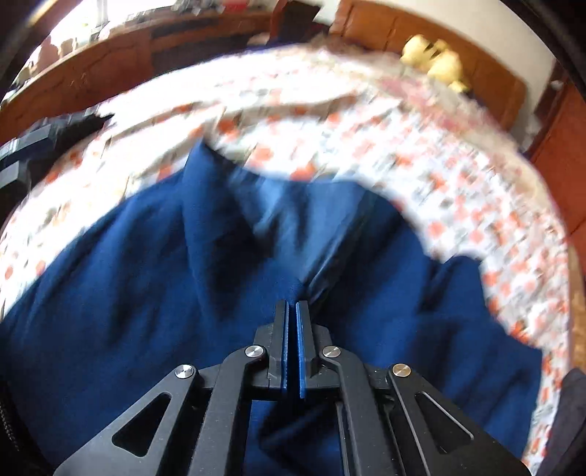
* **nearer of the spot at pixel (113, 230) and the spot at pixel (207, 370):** The spot at pixel (207, 370)
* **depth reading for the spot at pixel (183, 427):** 0.041 m
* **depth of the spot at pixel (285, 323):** 0.096 m
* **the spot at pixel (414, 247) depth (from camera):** 0.167 m
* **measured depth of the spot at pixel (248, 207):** 0.176 m
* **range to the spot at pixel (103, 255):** 0.131 m
